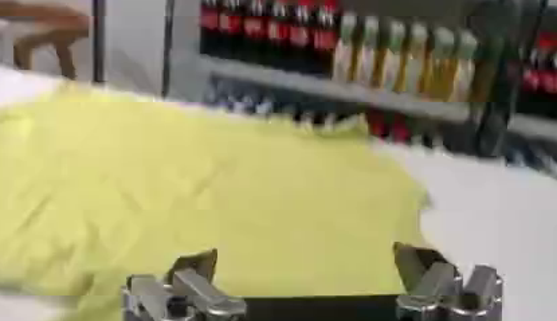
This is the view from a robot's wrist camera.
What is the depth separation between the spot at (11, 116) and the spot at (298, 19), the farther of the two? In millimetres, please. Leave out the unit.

656

